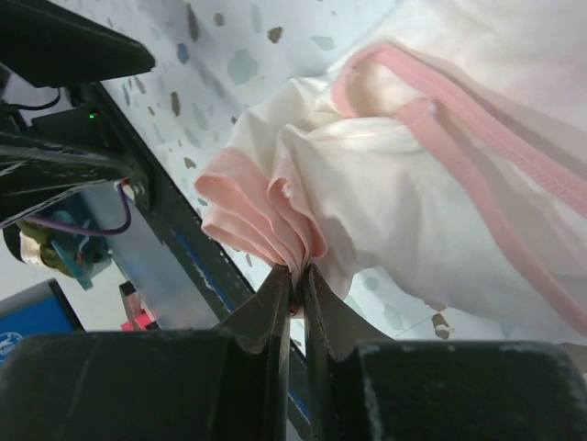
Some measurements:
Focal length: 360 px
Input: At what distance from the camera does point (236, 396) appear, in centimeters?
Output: 4.0 centimeters.
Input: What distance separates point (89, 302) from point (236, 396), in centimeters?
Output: 240.2 centimeters.
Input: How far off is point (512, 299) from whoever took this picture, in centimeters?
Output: 12.1 centimeters.
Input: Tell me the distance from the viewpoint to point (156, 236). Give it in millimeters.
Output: 446 millimeters.
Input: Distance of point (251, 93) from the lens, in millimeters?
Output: 188 millimeters.
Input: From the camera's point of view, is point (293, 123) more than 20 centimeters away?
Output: No.
